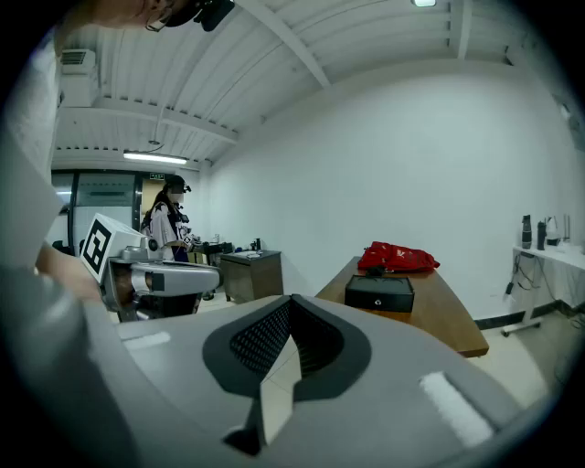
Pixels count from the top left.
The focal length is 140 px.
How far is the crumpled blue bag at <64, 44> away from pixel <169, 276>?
I can't find the crumpled blue bag in this picture.
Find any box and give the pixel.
<379, 292>
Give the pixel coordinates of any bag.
<398, 258>
